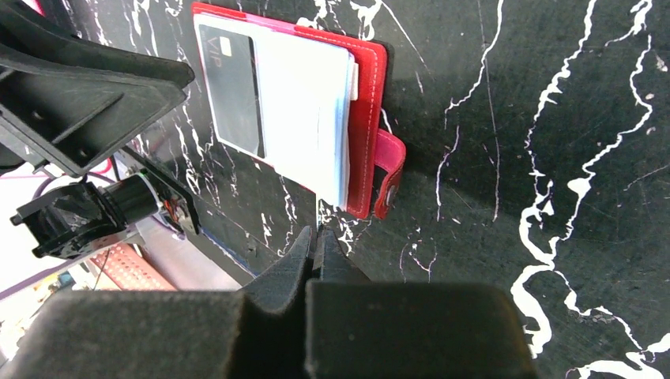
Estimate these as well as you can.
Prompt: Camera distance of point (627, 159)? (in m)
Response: That's 0.115 m.

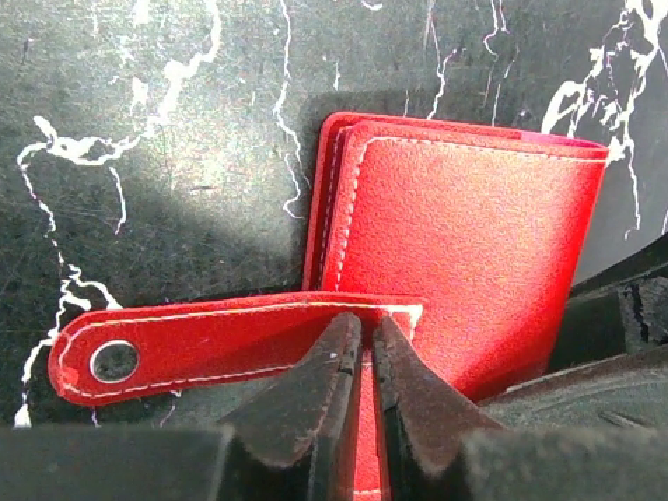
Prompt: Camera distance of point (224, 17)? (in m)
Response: That's 0.119 m.

